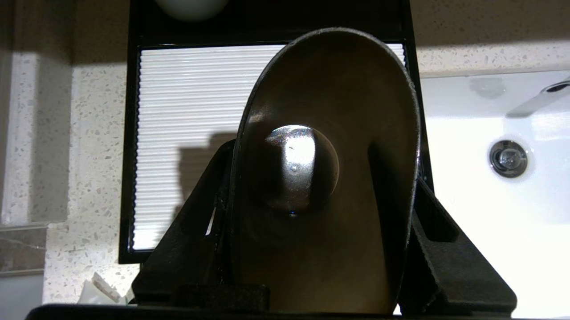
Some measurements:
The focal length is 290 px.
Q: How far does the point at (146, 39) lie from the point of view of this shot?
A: 21.4 centimeters
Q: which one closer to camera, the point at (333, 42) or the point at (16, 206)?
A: the point at (333, 42)
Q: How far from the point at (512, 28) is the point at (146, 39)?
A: 35.2 centimeters
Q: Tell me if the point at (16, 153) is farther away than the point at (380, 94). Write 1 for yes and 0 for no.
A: 1
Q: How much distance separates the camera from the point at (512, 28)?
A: 29.7 centimeters
